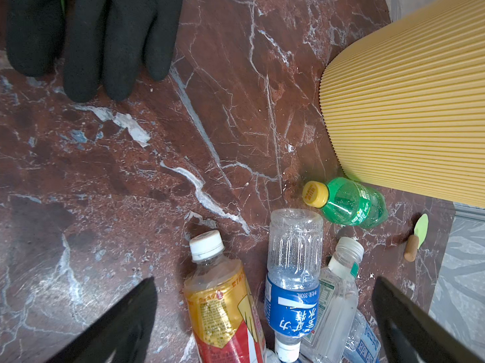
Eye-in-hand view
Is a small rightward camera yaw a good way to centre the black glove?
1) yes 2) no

2) no

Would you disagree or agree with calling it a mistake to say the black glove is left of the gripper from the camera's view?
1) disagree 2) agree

1) disagree

